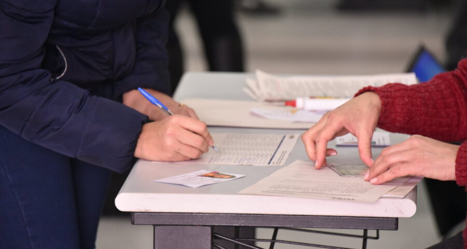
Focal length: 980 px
At what distance from the camera does the small card with photo seen at <200, 178> appear?
A: 0.6 meters B: 2.9 meters C: 6.2 meters D: 1.3 meters

D

How far is the document on table seen at <319, 185> from me, looking through this camera?
A: 1.3 meters B: 0.3 meters C: 0.6 meters

A

What distance separates the blue pen seen at <162, 107> from the camera?
A: 11.8 meters B: 1.5 meters C: 5.9 meters D: 3.0 meters

B

If you measured straight from the document on table seen at <319, 185> to the spot at <73, 6> with a ruler, what would you get?
A: 0.9 meters B: 0.5 meters

B

how far away is the spot at <73, 6> from the camera in this shot
A: 1.4 meters B: 1.0 meters

A

Distance of the spot at <24, 163> from the lens?
A: 0.8 meters B: 1.4 meters

B

In this picture, how far from the camera is the spot at <41, 133>?
A: 1.4 meters B: 2.7 meters C: 0.7 meters

A

Say how far the blue pen seen at <162, 107> is from the small card with photo seen at <200, 178>.
A: 0.2 meters B: 0.1 meters C: 0.3 meters D: 0.4 meters

A

